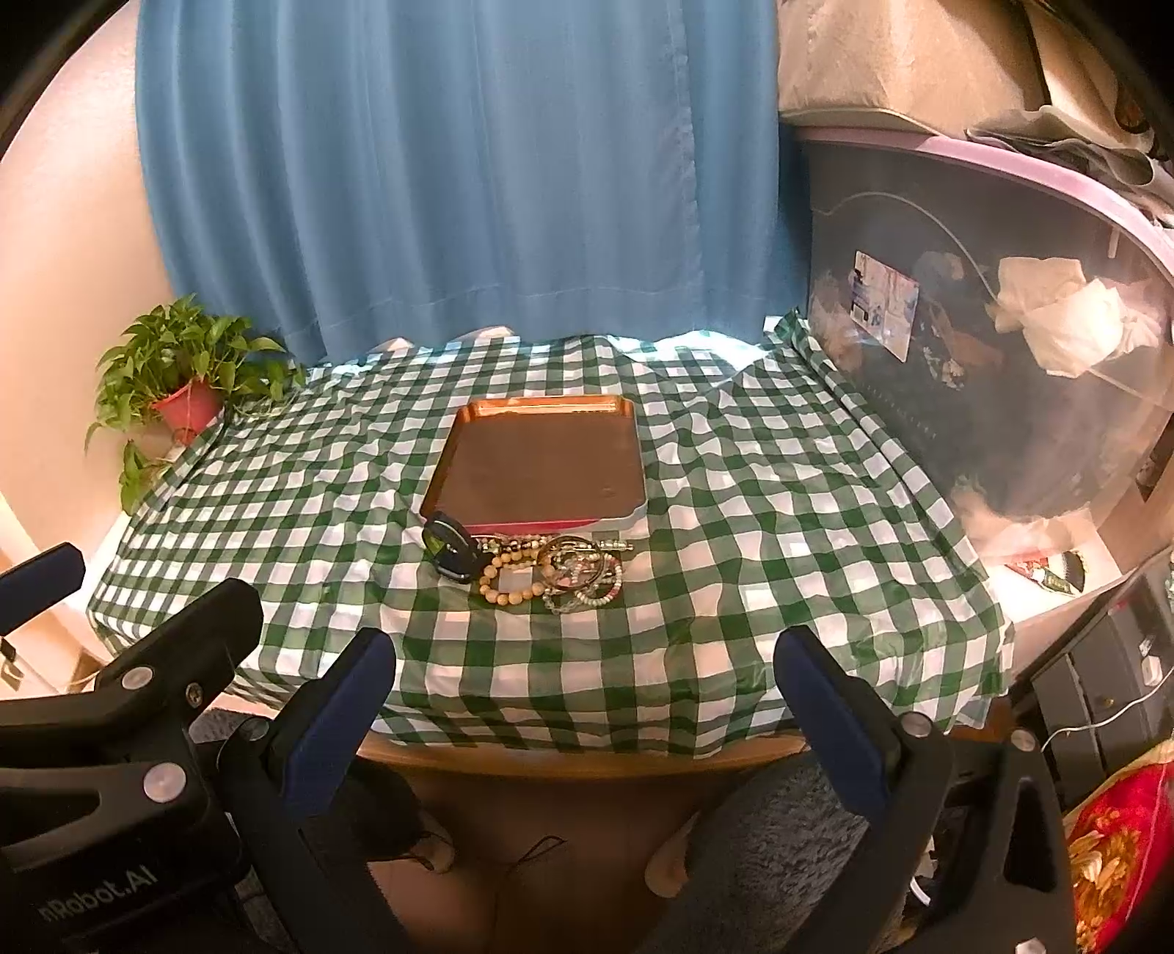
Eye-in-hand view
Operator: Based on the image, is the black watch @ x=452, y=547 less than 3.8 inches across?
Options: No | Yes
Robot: Yes
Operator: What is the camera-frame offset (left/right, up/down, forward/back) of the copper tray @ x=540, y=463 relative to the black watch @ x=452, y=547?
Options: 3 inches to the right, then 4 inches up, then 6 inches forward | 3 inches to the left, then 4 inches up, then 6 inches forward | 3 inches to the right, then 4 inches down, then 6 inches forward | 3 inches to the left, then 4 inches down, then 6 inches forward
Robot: 3 inches to the right, then 4 inches up, then 6 inches forward
